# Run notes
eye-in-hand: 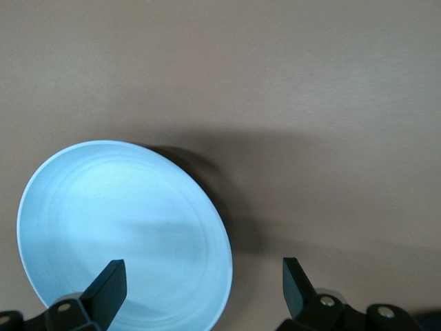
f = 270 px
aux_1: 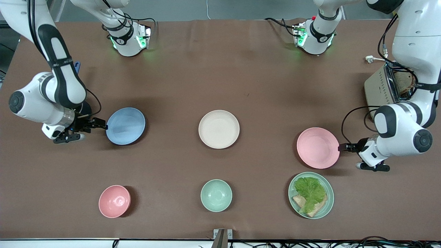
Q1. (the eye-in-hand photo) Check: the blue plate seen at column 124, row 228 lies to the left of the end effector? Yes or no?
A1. yes

